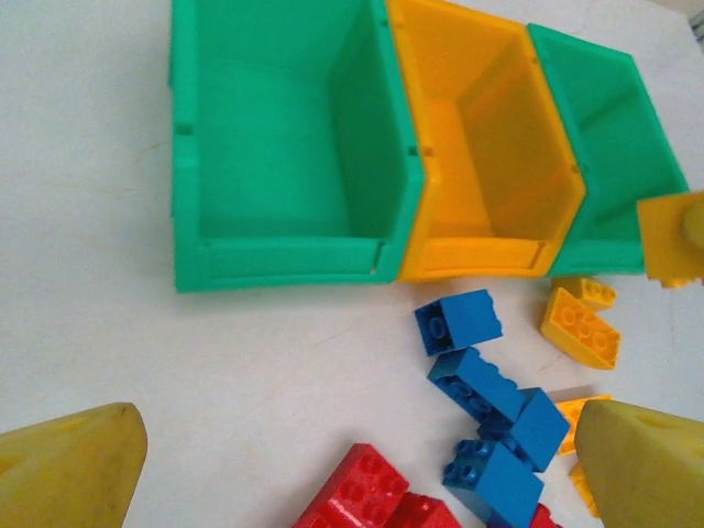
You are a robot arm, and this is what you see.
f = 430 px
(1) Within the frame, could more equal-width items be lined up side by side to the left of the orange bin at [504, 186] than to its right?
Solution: Yes
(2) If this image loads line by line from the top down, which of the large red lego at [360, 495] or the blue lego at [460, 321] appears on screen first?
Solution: The blue lego
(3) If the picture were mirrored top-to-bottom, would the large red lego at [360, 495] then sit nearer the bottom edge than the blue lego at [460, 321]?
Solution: No
